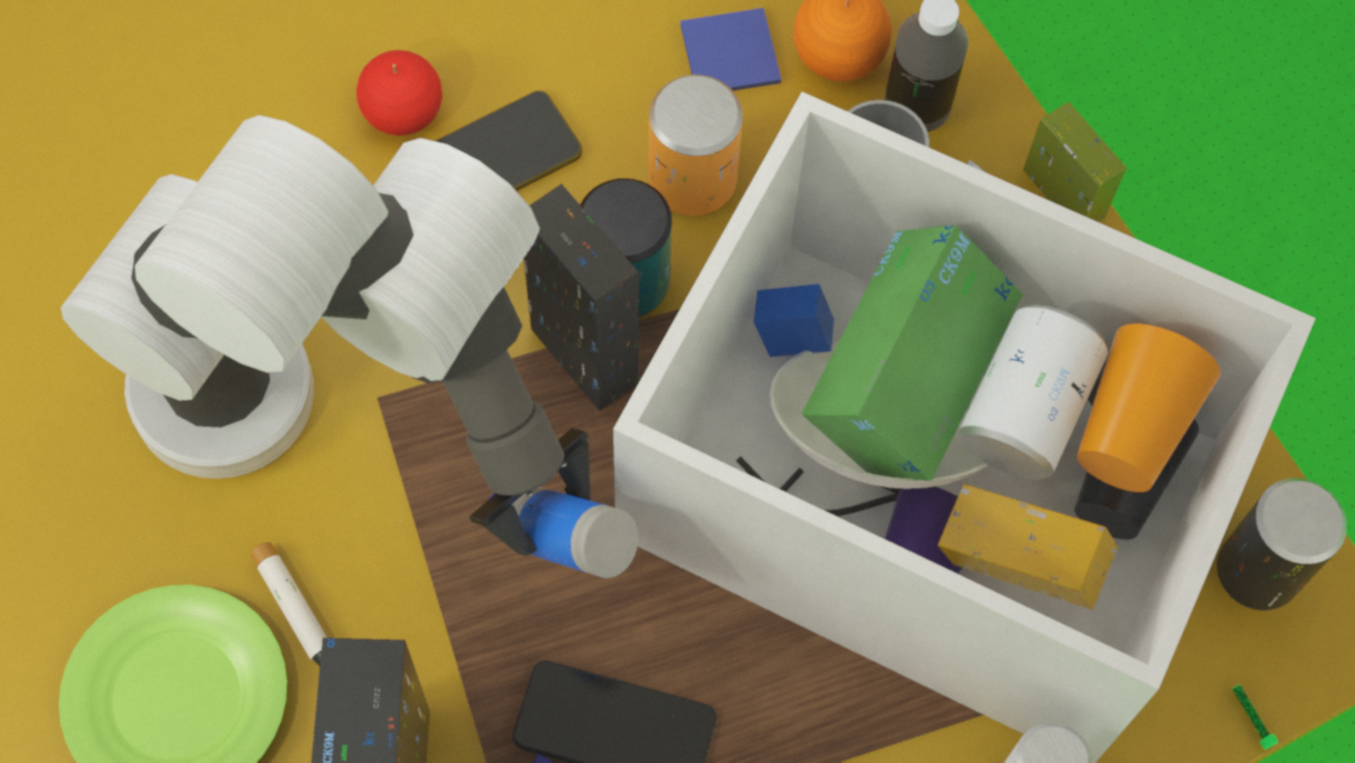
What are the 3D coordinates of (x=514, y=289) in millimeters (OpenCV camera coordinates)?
(-133, -75, 1732)

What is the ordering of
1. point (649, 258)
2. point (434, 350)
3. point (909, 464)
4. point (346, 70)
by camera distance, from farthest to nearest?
point (346, 70) → point (649, 258) → point (909, 464) → point (434, 350)

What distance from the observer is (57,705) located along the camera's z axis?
5.210 feet

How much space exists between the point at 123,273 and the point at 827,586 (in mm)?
538

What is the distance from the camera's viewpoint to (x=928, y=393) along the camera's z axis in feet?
5.029

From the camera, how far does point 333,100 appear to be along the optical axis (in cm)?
180.0

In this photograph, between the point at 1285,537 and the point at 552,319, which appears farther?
the point at 552,319

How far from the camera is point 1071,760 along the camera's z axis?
145.0cm

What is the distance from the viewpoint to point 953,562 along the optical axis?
1.571m

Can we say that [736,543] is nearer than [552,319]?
Yes

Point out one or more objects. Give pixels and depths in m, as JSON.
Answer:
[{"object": "phone", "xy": [609, 719], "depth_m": 1.581}, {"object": "bottle", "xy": [578, 532], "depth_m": 1.461}]

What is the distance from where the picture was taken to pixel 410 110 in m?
1.739

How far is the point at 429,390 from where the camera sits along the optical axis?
1.693 meters

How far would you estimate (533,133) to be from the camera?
1.782 meters

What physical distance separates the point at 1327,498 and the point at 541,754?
607 mm

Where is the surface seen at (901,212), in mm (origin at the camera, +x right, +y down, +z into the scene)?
(170, -128, 1612)

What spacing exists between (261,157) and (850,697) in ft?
2.027

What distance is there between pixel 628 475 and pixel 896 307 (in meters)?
0.230
